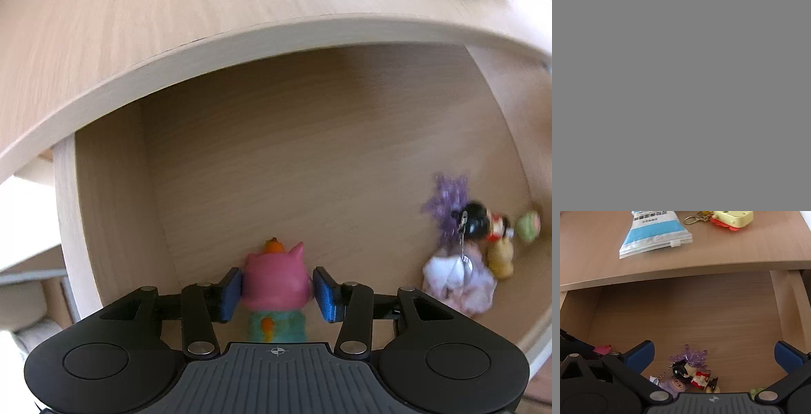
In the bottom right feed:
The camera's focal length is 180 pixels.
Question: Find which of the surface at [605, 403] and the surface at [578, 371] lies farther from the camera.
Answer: the surface at [578, 371]

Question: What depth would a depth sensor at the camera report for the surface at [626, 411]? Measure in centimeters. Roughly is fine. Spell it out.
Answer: five centimetres

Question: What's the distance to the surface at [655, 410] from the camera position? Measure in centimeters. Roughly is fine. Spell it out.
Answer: five centimetres

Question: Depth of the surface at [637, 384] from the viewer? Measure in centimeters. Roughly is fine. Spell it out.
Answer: seven centimetres

